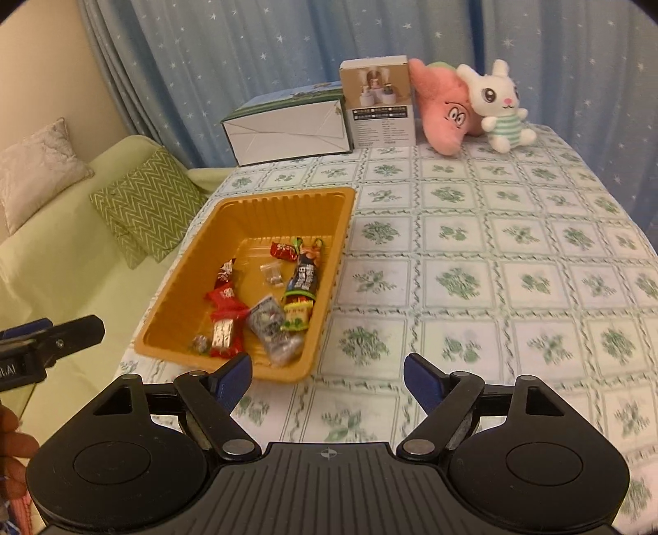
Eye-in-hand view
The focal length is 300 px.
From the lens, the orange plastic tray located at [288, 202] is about 422mm away.
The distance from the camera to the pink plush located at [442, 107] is 504mm.
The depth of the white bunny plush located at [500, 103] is 436mm.
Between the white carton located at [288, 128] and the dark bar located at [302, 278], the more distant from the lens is the white carton.
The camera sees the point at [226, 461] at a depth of 54mm.
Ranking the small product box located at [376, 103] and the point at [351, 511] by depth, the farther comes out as the small product box located at [376, 103].
